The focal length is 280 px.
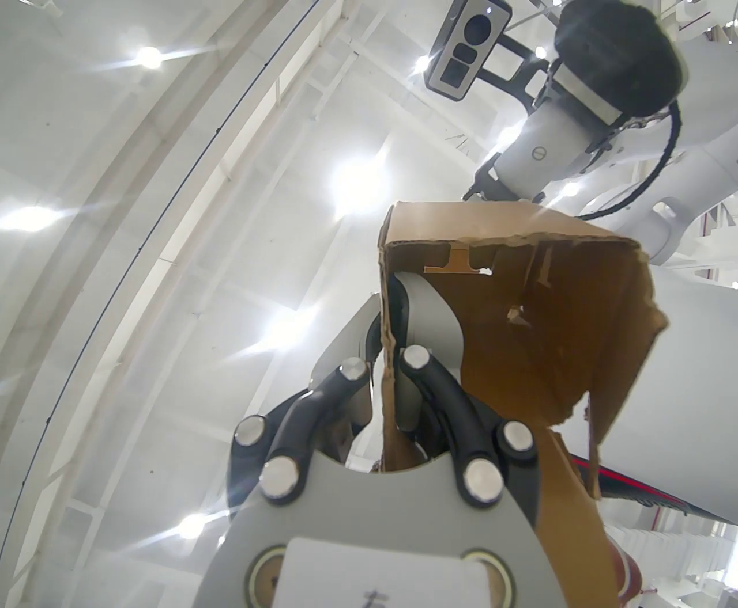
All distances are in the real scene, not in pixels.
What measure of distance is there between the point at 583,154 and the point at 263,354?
4.367 m

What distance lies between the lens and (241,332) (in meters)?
3.931

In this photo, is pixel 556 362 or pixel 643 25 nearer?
pixel 643 25

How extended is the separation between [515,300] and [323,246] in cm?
393.5

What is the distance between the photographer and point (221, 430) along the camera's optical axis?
395.3 centimetres

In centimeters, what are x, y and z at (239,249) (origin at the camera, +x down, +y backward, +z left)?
(-58.0, -384.6, 199.6)

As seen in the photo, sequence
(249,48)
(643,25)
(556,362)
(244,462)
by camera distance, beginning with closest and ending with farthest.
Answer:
(244,462), (643,25), (556,362), (249,48)

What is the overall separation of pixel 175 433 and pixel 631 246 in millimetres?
5353

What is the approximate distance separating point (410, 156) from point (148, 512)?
6.646m

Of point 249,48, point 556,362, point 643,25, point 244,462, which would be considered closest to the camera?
point 244,462

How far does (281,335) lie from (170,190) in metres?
2.376

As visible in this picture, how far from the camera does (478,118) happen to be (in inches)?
151.58

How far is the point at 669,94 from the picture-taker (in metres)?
0.098

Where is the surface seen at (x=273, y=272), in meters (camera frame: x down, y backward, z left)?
(-0.247, -3.923, 1.521)

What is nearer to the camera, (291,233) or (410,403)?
(410,403)

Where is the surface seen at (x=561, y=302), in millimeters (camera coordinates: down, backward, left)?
(6, -134, -88)

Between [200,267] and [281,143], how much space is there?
2.086 meters

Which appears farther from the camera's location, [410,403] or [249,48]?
[249,48]

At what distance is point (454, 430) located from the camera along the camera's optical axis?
0.066 metres

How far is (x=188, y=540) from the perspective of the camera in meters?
3.824

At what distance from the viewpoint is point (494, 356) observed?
0.548 ft

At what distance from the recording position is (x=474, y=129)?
386.3 centimetres

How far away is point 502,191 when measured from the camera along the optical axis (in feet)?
0.658
